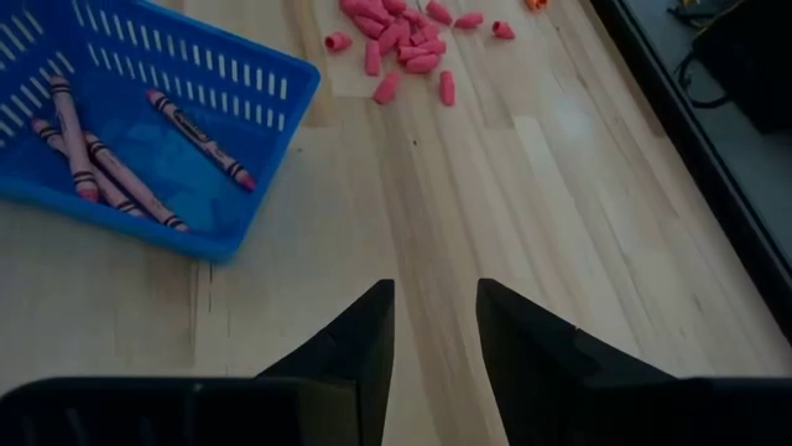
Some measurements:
### How far must the end effector travel sideways and vertically to aim directly at the red crayon at (111, 192)? Use mm. A rough figure will do. Spell it out.
left one hundred fifty-seven millimetres, then up zero millimetres

### What's the approach-axis offset to the blue tray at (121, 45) from the fingertips? Use mm. A rough figure will do. Spell it out.
one hundred forty-five millimetres

### Determine the lateral and vertical displacement of the end effector required to align it with the blue tray in the tool frame. Use mm. A rough figure will do. Spell it out.
left one hundred sixty-five millimetres, then up seventy-two millimetres

### Distance of the red crayon at (111, 192) from the lens? Use mm. A rough figure will do. Spell it out.
two hundred two millimetres

